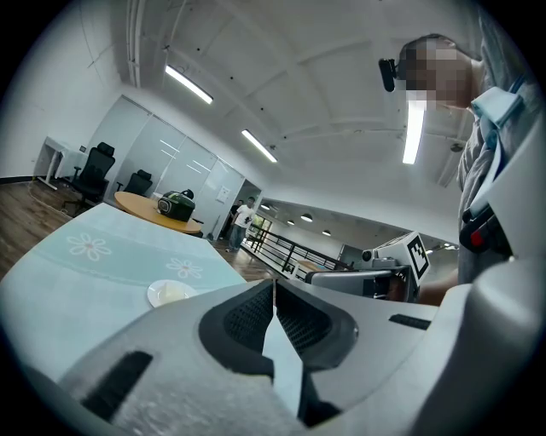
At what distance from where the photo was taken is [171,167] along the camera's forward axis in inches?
101.60

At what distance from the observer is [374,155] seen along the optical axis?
2.525 m

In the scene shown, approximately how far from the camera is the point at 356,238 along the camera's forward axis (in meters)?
3.748

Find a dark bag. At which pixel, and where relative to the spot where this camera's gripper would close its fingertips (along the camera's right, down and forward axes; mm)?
(163, 211), offset (-1059, -106, 915)

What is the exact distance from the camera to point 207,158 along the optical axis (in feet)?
10.465

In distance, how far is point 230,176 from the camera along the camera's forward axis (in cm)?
381.0

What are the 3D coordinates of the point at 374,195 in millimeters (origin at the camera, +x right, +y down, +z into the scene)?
(2446, -519, 2595)

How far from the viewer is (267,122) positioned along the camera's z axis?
2.997 meters

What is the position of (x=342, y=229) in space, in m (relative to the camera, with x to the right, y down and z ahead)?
(2.371, 0.425, 4.059)

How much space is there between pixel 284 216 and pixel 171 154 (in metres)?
4.127

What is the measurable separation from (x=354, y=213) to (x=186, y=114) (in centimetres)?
488.6

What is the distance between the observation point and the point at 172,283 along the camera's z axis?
1.050 feet

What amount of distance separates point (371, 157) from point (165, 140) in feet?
16.737

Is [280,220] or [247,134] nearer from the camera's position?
[247,134]

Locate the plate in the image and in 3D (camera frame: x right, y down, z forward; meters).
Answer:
(171, 293), at (-0.286, 0.216, 0.276)

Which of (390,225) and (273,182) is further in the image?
(273,182)

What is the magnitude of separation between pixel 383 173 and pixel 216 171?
4.502 metres

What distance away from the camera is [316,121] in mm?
2465

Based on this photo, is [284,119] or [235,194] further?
[235,194]
